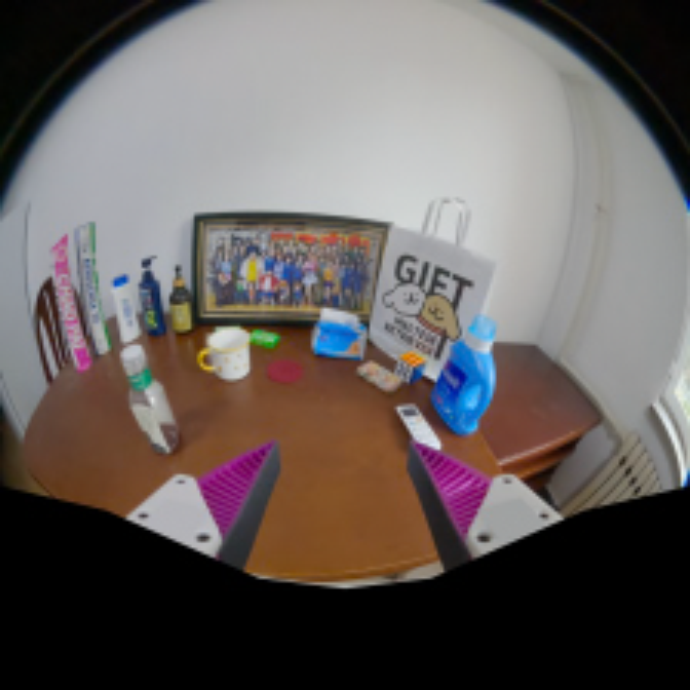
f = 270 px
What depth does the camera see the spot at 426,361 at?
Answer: ~667 millimetres
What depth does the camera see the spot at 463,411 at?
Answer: ~502 millimetres
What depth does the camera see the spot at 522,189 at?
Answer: ~813 millimetres
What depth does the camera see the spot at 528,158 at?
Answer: ~727 millimetres
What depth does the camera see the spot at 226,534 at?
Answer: ~65 millimetres
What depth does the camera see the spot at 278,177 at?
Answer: ~678 millimetres
